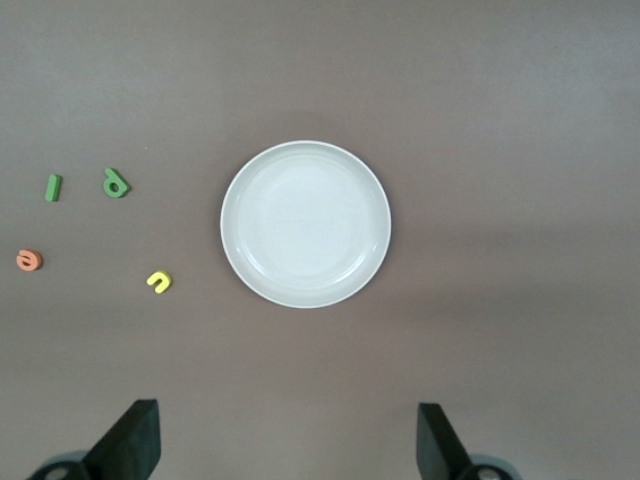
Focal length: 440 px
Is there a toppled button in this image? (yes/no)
no

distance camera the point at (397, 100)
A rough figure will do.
approx. 20 in

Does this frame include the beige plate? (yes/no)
yes

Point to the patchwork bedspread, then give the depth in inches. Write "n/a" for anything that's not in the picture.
n/a

